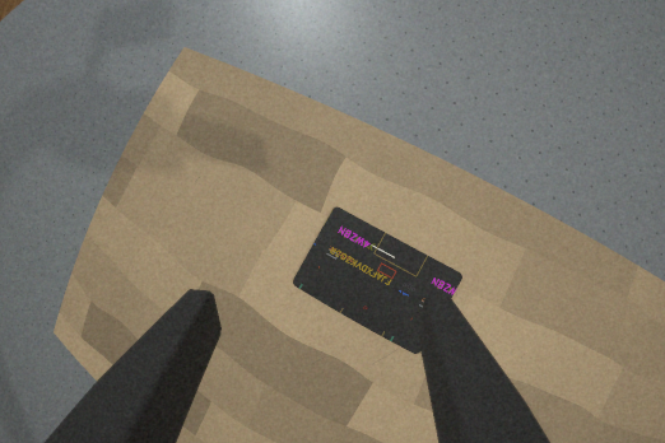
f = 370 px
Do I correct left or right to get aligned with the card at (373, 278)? Should be right.
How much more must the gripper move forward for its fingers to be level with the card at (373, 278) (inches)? 3.7 inches along the approach axis.
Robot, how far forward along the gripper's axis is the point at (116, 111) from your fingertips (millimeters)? Around 181 millimeters forward.
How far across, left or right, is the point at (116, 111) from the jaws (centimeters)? Looks like 18.7 centimeters left.
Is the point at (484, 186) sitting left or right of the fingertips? Pretty sure it's right.
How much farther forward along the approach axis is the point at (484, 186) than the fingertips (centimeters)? About 11.3 centimeters along the axis.
